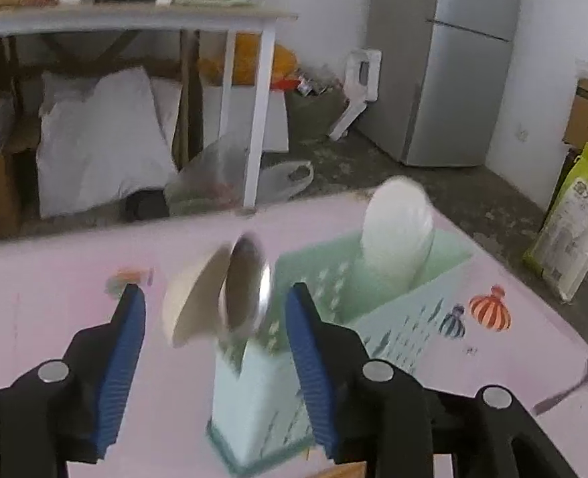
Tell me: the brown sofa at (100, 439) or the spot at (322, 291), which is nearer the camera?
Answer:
not in view
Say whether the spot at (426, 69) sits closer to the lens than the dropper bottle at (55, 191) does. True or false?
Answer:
not in the image
Where in the image do you see a mint green utensil basket, and how far from the camera (in cm)?
Answer:
(282, 391), 19.8 cm
Let me know whether the pink table at (1, 331) is farther from the camera than 44 cm. True or false?
Answer:
false
